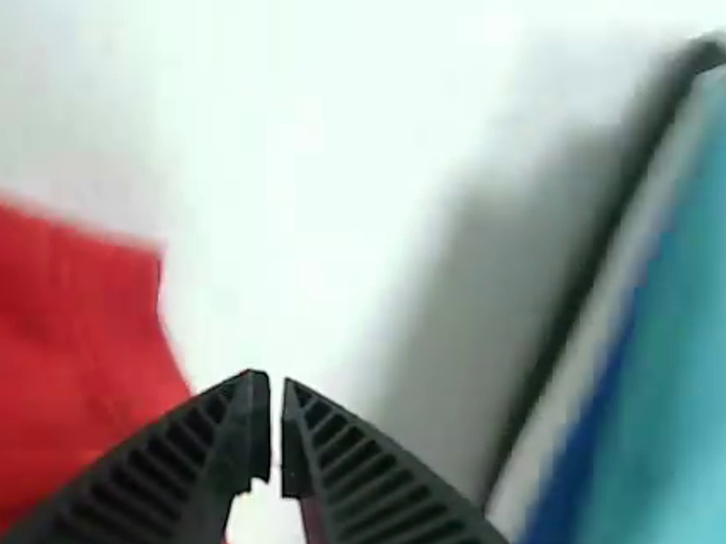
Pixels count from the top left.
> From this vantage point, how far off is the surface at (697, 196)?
Maybe 5.9 inches.
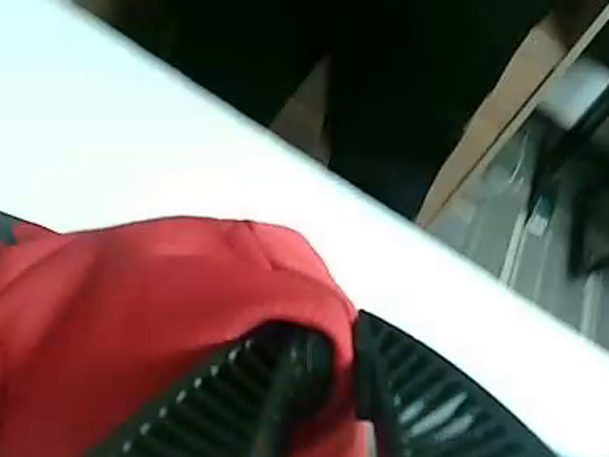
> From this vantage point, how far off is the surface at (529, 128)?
Maybe 84.5 inches.
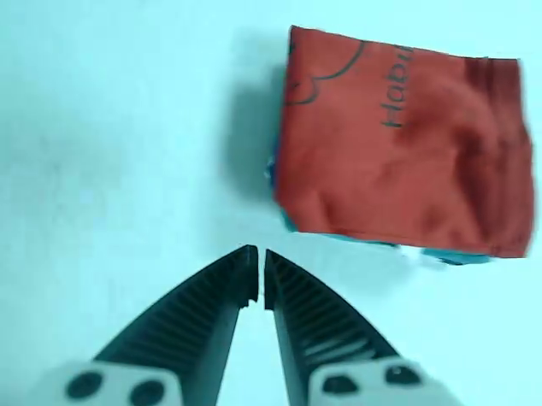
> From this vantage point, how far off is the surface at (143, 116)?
Maybe 12.0 inches.
